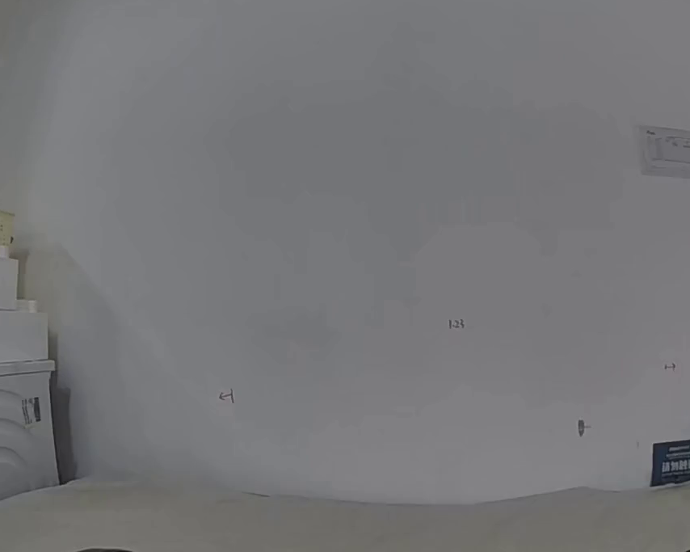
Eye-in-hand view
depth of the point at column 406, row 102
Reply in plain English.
The distance from the camera to the point at column 406, row 102 is 127.9 centimeters.
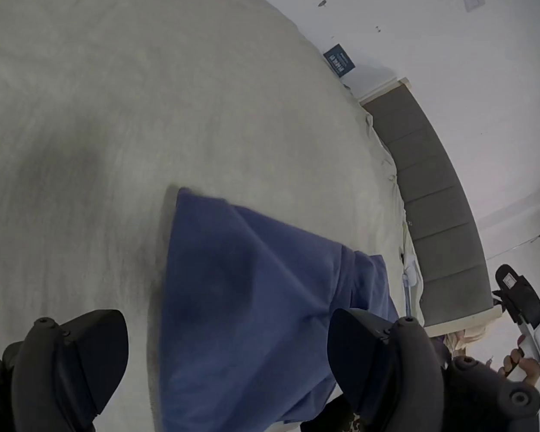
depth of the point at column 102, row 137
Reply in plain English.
The distance from the camera to the point at column 102, row 137 is 12.0 centimeters.
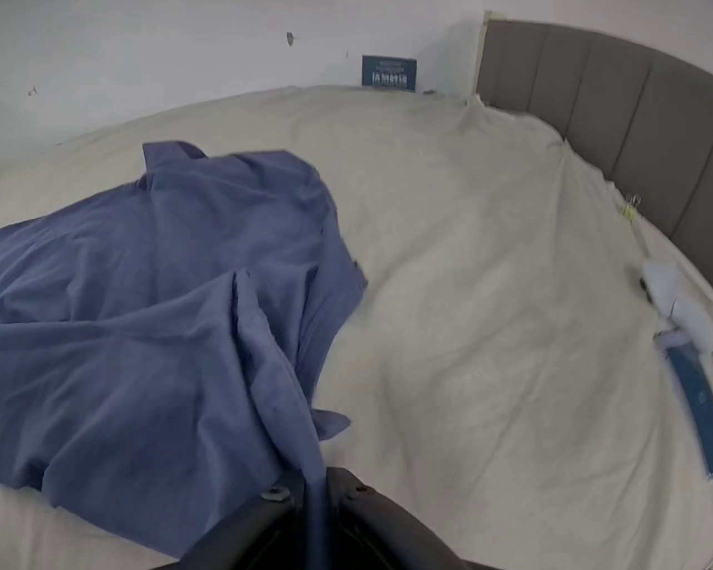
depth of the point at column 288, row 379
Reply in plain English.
The distance from the camera to the point at column 288, row 379 is 13.0 centimeters.
